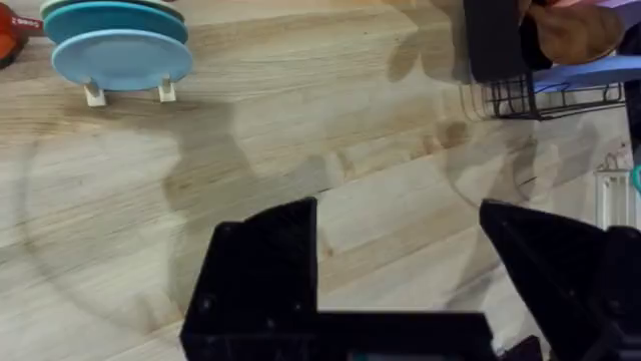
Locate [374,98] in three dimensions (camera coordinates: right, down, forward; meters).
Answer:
(0.081, -0.122, 0.523)

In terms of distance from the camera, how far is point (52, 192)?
1.208ft

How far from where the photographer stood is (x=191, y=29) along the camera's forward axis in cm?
42.0

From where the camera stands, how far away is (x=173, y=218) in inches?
16.36

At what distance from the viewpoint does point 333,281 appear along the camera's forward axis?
0.502 metres

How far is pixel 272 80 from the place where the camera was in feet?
1.513

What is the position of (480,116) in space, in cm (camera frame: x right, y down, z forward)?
(27.1, -11.2, 60.9)

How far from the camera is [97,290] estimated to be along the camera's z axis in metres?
0.386

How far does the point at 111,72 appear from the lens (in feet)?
1.134

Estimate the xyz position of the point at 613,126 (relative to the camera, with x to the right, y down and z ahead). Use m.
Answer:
(0.623, -0.121, 0.768)

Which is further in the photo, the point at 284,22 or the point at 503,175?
the point at 503,175

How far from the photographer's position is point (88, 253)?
38.2cm

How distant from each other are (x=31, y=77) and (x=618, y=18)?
0.590m

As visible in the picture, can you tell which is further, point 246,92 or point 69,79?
point 246,92

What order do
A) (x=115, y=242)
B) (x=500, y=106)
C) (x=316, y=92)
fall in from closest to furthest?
1. (x=115, y=242)
2. (x=316, y=92)
3. (x=500, y=106)

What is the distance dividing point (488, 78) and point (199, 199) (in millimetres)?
439

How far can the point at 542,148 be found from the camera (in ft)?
2.218

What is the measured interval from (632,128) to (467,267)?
1.979ft

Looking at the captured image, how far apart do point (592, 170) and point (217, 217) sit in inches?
29.45

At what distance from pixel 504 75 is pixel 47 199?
574 millimetres

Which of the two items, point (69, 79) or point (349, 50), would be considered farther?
point (349, 50)

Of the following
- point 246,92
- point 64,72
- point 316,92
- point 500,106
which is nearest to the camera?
point 64,72

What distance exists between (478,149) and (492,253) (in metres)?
0.179
